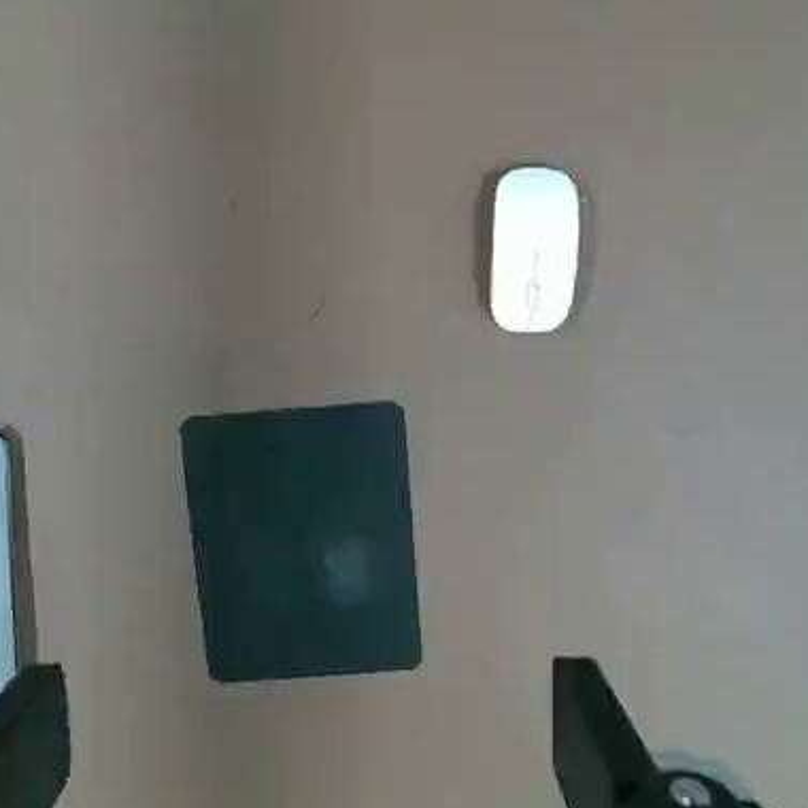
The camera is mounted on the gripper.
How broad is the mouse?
2.6 inches

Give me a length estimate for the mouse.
4.5 inches

